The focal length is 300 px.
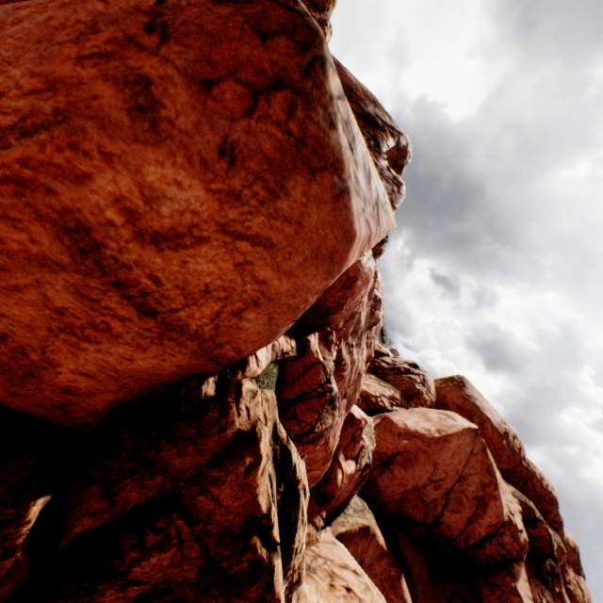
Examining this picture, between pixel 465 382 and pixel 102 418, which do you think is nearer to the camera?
pixel 102 418

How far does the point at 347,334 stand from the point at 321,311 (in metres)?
1.40

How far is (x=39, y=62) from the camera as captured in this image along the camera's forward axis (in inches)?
75.7

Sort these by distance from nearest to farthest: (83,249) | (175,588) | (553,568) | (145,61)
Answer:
1. (145,61)
2. (83,249)
3. (175,588)
4. (553,568)

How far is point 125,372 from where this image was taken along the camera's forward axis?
2562mm

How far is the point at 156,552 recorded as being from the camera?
2.59 meters

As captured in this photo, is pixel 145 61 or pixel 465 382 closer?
pixel 145 61

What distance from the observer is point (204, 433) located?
9.48 ft

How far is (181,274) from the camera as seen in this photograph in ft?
7.68

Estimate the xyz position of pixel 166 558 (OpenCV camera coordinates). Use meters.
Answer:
(-1.16, 2.21, 2.59)

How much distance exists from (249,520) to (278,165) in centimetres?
326

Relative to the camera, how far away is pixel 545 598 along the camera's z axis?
99.6 ft

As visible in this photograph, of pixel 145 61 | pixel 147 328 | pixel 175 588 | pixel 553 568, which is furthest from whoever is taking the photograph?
pixel 553 568

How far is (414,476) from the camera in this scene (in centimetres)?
2603

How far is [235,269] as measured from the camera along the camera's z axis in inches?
95.5

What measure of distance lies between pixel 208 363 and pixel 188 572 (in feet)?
5.93

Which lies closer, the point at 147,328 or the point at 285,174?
the point at 285,174

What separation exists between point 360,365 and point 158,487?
6.51 m

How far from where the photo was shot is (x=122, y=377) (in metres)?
2.57

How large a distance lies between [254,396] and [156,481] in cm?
118

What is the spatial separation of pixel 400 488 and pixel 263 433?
2863cm

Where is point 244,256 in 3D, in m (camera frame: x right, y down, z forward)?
(-0.45, -0.36, 2.39)

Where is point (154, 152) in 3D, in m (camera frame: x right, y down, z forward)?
(-0.95, -0.97, 1.95)
